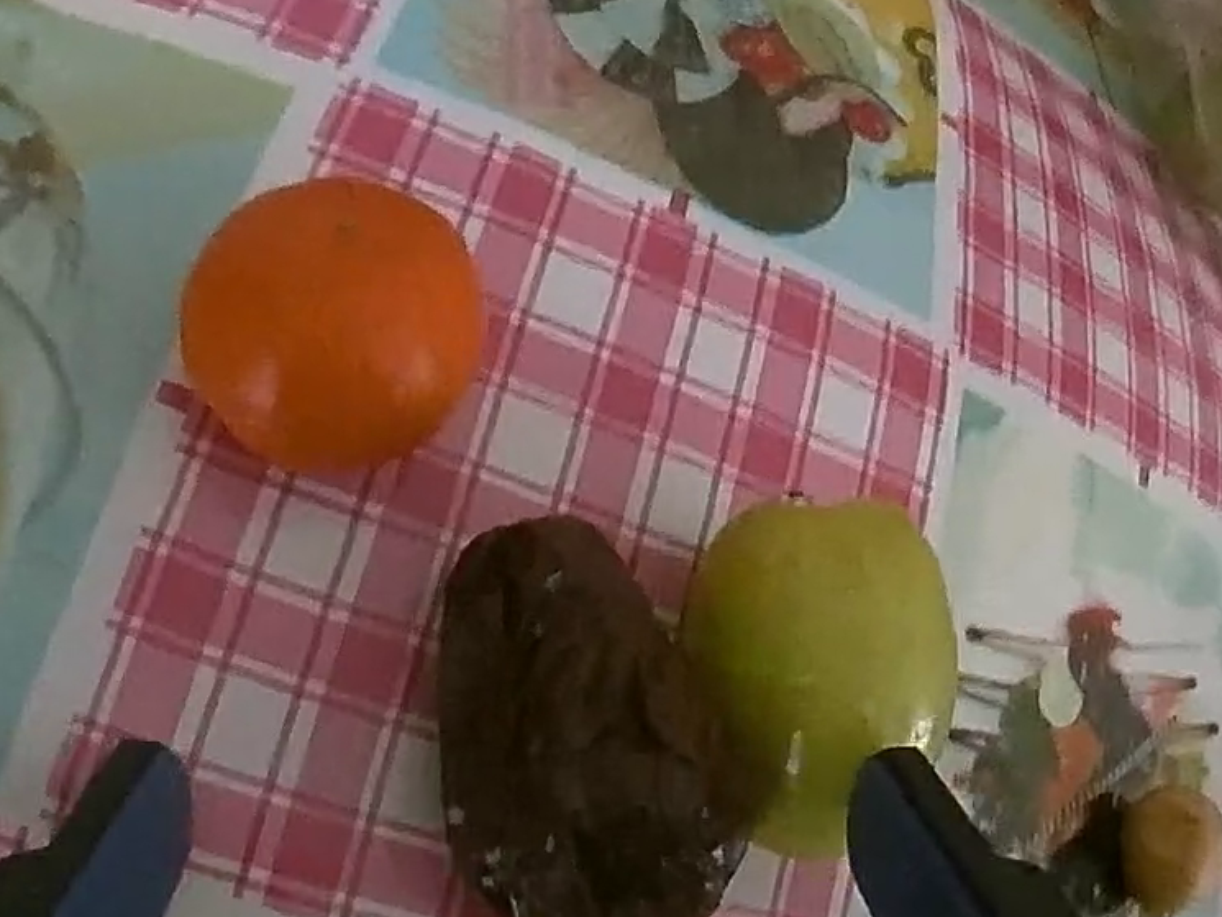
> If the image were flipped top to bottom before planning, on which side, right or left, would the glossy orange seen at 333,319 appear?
Left.
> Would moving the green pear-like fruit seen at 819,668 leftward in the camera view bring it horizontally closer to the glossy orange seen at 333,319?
Yes.
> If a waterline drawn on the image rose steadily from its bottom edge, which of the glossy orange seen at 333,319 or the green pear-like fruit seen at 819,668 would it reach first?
The green pear-like fruit.
